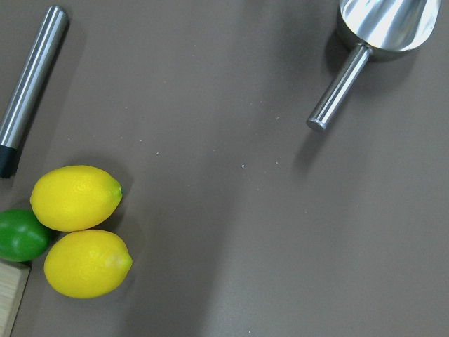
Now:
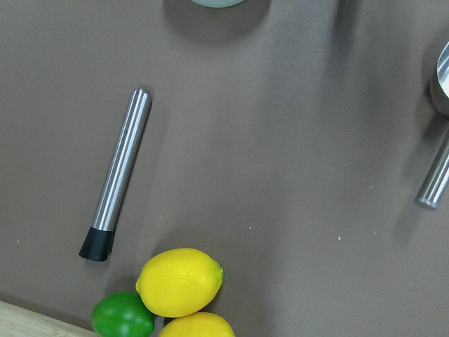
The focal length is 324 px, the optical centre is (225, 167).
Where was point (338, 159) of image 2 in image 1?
[248, 90]
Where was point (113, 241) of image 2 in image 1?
[18, 159]
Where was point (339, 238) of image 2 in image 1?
[242, 166]
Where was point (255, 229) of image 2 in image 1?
[162, 155]
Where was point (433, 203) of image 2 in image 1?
[322, 122]
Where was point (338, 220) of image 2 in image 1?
[243, 148]
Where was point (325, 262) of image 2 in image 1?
[228, 189]
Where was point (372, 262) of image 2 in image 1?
[272, 191]
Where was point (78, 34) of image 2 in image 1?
out of view
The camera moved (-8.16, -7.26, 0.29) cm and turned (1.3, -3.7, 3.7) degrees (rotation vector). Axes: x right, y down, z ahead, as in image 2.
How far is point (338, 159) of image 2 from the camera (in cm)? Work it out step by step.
Match in image 1: (248, 90)
Lens distortion: small
Corrected for the turn = (248, 90) rotated by (-1.3, 3.7, -3.7) degrees = (264, 95)
Disparity in x = 264 - 338 = -74 px
Pixels from centre = 264 - 225 = 39 px
Depth = (focal length * move right - pixels from centre * move ahead) / disparity = (324 * (-8.16) - 39 * 0.29) / (-74) = (-2643.84 - 11.31) / (-74) = -2655.15 / (-74) = 35.9 cm
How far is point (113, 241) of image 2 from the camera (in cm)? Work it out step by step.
Match in image 1: (18, 159)
Lens distortion: small
Corrected for the turn = (18, 159) rotated by (-1.3, 3.7, -3.7) degrees = (46, 179)
Disparity in x = 46 - 113 = -67 px
Pixels from centre = 46 - 225 = -179 px
Depth = (focal length * move right - pixels from centre * move ahead) / disparity = (324 * (-8.16) - (-179) * 0.29) / (-67) = (-2643.84 - (-51.91)) / (-67) = -2591.93 / (-67) = 38.7 cm
